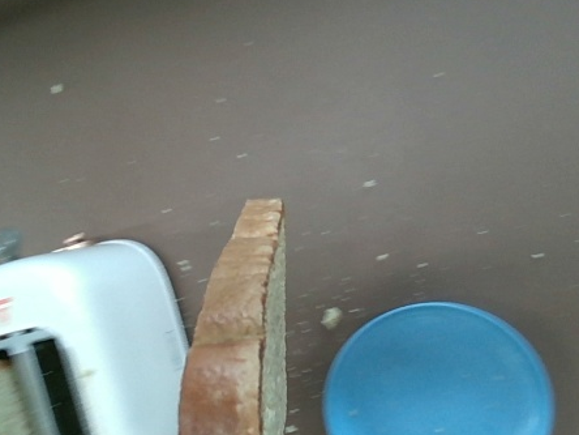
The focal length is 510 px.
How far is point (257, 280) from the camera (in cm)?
15.2
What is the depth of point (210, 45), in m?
0.483
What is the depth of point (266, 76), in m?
0.477
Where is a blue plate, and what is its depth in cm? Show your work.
Location: (438, 397)
Edge pixels: (324, 407), (553, 407)
Size in the image = 553 - 324 = 229 px
Actual size ≈ 20.2 cm
Depth = focal length × actual size / size in the image = 510 × 20.2 / 229 = 45.0 cm
